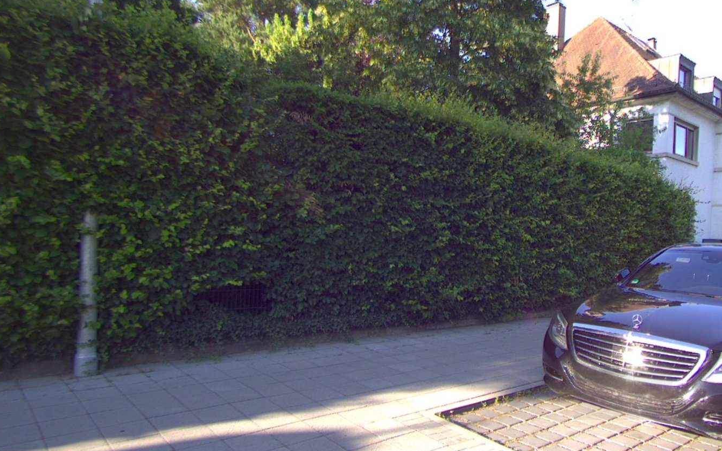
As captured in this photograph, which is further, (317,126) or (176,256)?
(317,126)

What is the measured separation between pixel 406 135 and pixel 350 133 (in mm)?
723

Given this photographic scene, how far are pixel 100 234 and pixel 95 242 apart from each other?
3.4 inches

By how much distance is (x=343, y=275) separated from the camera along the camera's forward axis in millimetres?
6537

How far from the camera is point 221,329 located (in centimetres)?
570

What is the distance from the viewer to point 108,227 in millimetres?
5000

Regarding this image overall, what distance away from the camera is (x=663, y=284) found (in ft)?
16.4

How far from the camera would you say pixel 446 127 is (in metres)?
7.18

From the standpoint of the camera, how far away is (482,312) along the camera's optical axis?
323 inches

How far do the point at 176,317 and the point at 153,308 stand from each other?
1.23 ft

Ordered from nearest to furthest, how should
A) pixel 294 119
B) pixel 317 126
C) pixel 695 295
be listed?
pixel 695 295 < pixel 294 119 < pixel 317 126

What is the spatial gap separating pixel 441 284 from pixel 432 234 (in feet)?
2.52

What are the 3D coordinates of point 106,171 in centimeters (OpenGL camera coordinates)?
(-222, 45, -494)

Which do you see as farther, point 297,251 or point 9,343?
point 297,251

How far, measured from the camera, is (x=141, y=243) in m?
5.15

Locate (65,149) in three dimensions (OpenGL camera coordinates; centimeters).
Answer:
(-245, 61, -475)

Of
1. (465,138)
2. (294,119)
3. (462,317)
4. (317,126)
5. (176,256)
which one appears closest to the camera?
(176,256)

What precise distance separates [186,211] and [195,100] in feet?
3.34

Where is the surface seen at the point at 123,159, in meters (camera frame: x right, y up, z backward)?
(-2.09, 0.56, -4.99)

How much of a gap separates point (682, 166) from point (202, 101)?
20.0 m

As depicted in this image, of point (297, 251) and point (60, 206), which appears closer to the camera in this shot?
point (60, 206)

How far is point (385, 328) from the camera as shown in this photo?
710cm

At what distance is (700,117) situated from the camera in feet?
67.5
